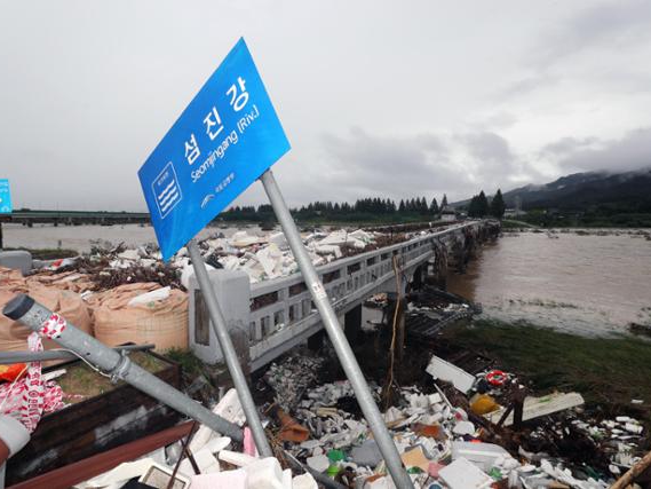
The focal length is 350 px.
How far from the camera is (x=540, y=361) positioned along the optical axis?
864 centimetres

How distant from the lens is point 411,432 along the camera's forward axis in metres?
4.97

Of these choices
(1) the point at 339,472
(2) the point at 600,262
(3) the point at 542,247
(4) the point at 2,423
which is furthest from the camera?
(3) the point at 542,247

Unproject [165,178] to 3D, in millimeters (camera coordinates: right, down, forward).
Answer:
(-1000, -414, 2154)

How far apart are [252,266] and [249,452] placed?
3875mm

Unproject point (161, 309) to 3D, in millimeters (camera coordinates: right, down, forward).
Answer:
(-1763, 702, 3716)

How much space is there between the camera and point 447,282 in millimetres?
20559

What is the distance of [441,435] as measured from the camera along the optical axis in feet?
15.8

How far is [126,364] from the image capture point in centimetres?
179

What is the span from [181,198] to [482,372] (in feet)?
24.4

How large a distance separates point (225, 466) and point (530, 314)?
14.5 m

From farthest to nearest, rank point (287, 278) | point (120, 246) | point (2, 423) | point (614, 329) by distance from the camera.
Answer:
point (614, 329), point (120, 246), point (287, 278), point (2, 423)

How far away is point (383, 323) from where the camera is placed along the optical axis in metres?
9.99

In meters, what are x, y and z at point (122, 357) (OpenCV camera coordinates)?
(-1.05, 0.59, 1.79)

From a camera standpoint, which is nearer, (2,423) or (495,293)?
(2,423)

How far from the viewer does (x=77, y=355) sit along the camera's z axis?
5.64 feet

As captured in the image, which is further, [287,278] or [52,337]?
[287,278]

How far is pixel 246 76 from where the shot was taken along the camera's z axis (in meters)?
1.72

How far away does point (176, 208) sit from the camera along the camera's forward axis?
2052mm

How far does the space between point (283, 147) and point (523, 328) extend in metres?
12.7

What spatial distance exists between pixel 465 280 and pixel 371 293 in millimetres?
14216

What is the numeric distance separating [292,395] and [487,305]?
1126 cm
